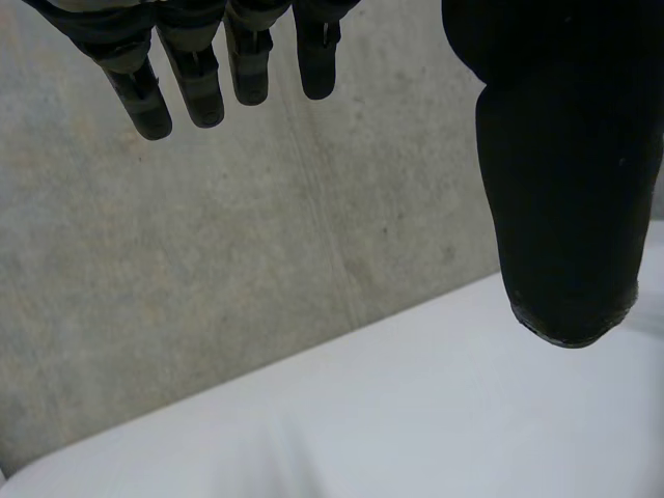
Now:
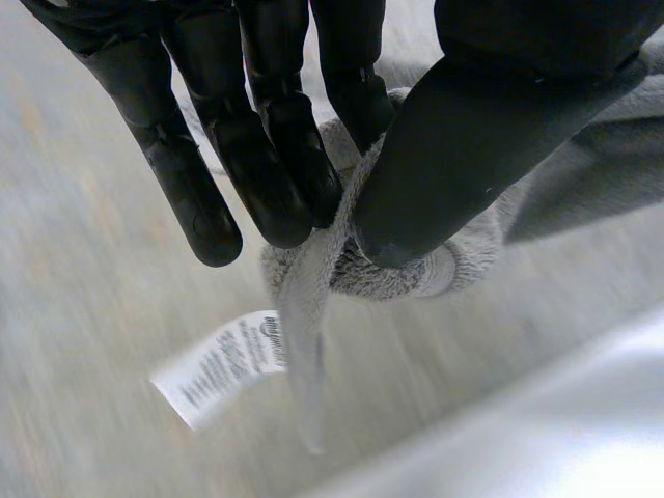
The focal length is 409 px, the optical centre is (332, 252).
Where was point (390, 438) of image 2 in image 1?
[324, 331]
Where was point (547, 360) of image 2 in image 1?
[459, 281]
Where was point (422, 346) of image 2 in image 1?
[358, 261]
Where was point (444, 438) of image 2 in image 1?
[366, 333]
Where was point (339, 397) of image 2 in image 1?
[285, 297]
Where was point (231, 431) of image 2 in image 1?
[195, 317]
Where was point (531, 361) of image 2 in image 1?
[447, 281]
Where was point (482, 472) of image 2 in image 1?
[386, 355]
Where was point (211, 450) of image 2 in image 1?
[177, 331]
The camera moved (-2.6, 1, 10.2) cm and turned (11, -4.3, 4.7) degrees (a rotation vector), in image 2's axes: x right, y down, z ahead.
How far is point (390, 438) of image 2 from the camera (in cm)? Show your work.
Same point in image 1: (324, 331)
Lens distortion: small
Without the rotation = (324, 331) rotated by (-11, 4.3, -4.7) degrees = (365, 416)
Disparity in x = 365 - 390 = -25 px
Pixels from centre = 365 - 332 = 33 px
Depth = (focal length · move right - pixels from centre · move ahead) / disparity = (409 · (-2.6) - 33 · 10.2) / (-25) = (-1063.4 - 336.6) / (-25) = -1400 / (-25) = 56.0 cm
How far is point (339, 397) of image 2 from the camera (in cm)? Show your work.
Same point in image 1: (285, 297)
Lens distortion: small
Without the rotation = (285, 297) rotated by (-11, 4.3, -4.7) degrees = (322, 381)
Disparity in x = 322 - 339 = -17 px
Pixels from centre = 322 - 332 = -10 px
Depth = (focal length · move right - pixels from centre · move ahead) / disparity = (409 · (-2.6) - (-10) · 10.2) / (-17) = (-1063.4 - (-102)) / (-17) = -961.4 / (-17) = 56.6 cm
